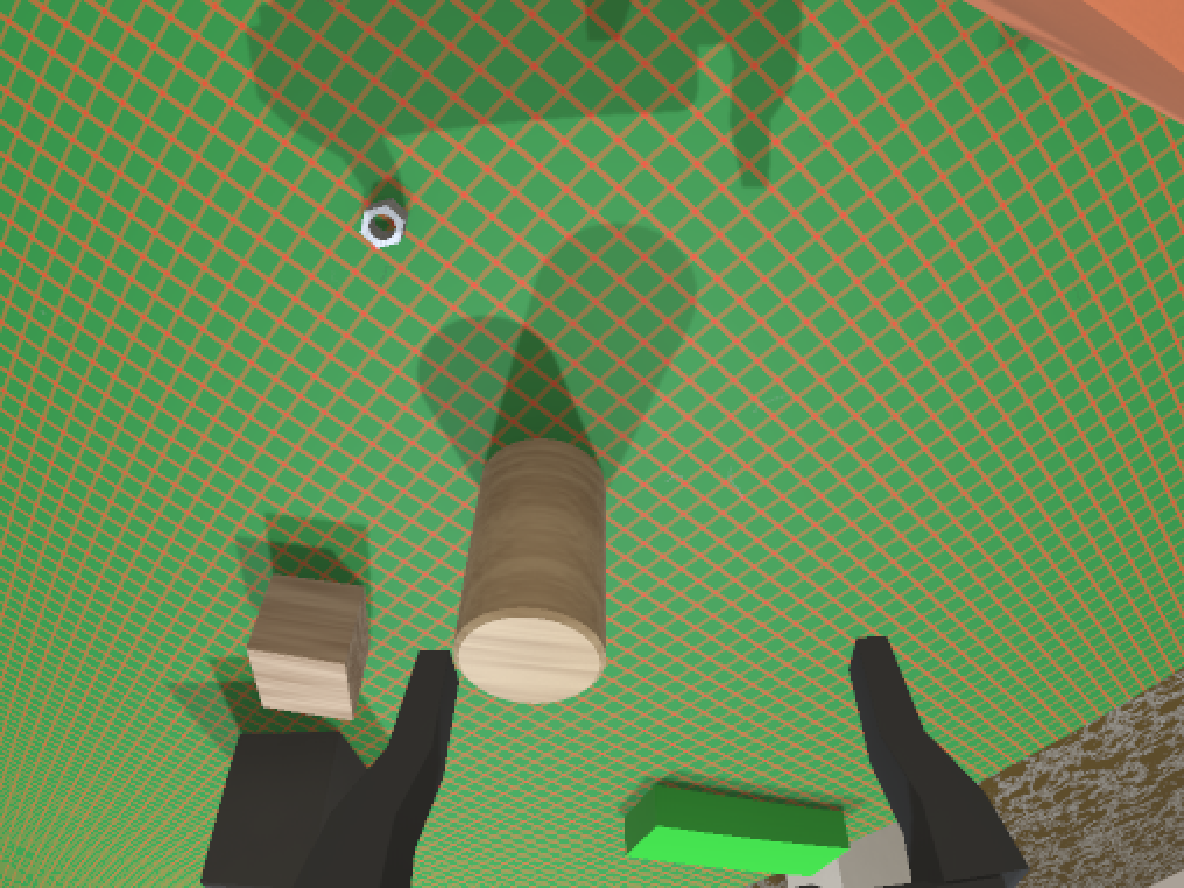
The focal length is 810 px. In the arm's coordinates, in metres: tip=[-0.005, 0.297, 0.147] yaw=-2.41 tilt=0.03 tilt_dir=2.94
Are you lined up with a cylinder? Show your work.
Cylinder: at (534, 576)
Spot straight below the gripper: (638, 382)
Offset right in the image ≈ -0.025 m
Offset up in the image ≈ -0.015 m
Image right, in the arm's axes = (cos(yaw), sin(yaw)) = (cos(-2.41), sin(-2.41)) = (-0.744, -0.668)
Image up, in the arm's axes = (-sin(yaw), cos(yaw)) = (0.668, -0.744)
Move = offset right × image right + offset up × image up = -0.025 × (-0.744, -0.668) + (-0.015) × (0.668, -0.744) = (0.009, 0.028) m
Target = tip + move = (-0.005, 0.297) + (0.009, 0.028) = (0.004, 0.325) m
Distance to move = √(0.009² + 0.028²) = 0.029 m
Lined up (within 0.02 m)? 0.029 ≥ 0.02, so no
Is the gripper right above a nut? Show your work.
Nut: at (376, 231)
Spot straight below the gripper: (638, 382)
Offset right in the image ≈ -0.059 m
Offset up in the image ≈ 0.048 m
Image right, in the arm's axes = (cos(yaw), sin(yaw)) = (cos(-2.41), sin(-2.41)) = (-0.744, -0.668)
Image up, in the arm's axes = (-sin(yaw), cos(yaw)) = (0.668, -0.744)
Move = offset right × image right + offset up × image up = -0.059 × (-0.744, -0.668) + 0.048 × (0.668, -0.744) = (0.076, 0.004) m
Target = tip + move = (-0.005, 0.297) + (0.076, 0.004) = (0.071, 0.301) m
Distance to move = √(0.076² + 0.004²) = 0.076 m
Lined up (within 0.02 m)? 0.076 ≥ 0.02, so no
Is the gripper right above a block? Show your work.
Block: at (311, 646)
Spot straight below the gripper: (638, 382)
Offset right in the image ≈ -0.104 m
Offset up in the image ≈ -0.069 m
Image right, in the arm's axes = (cos(yaw), sin(yaw)) = (cos(-2.41), sin(-2.41)) = (-0.744, -0.668)
Image up, in the arm's axes = (-sin(yaw), cos(yaw)) = (0.668, -0.744)
Move = offset right × image right + offset up × image up = -0.104 × (-0.744, -0.668) + (-0.069) × (0.668, -0.744) = (0.031, 0.121) m
Target = tip + move = (-0.005, 0.297) + (0.031, 0.121) = (0.026, 0.418) m
Distance to move = √(0.031² + 0.121²) = 0.125 m
Lined up (within 0.02 m)? 0.125 ≥ 0.02, so no
